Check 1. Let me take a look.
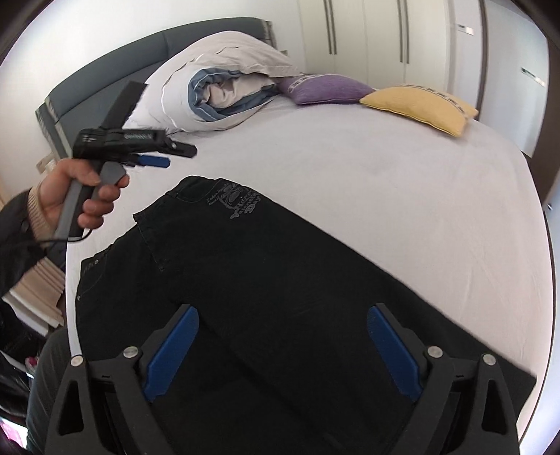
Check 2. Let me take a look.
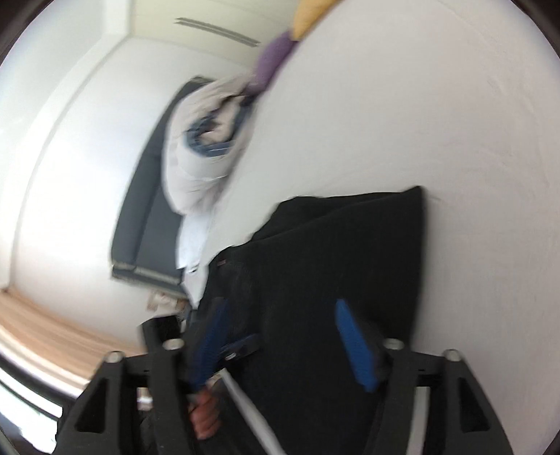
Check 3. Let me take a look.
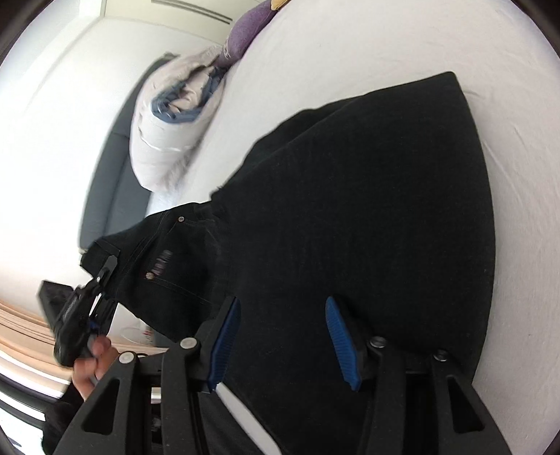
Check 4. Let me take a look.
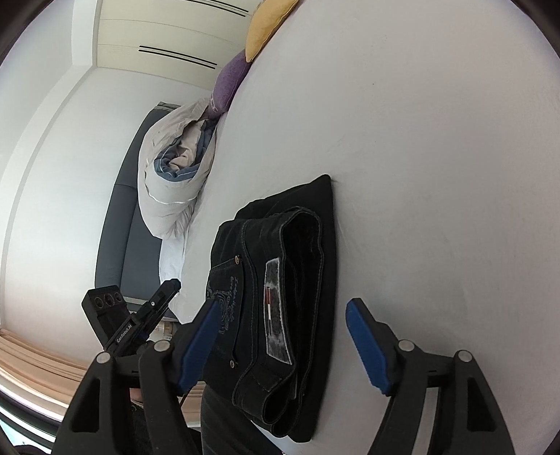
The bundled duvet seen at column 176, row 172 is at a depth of 0.88 m.
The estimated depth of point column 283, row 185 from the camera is 0.29 m.
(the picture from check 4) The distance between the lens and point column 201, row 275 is 0.67 m.
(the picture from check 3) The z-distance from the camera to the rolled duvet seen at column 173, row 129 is 0.70 m.
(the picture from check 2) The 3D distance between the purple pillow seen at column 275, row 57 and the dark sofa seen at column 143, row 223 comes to 1.48 m.
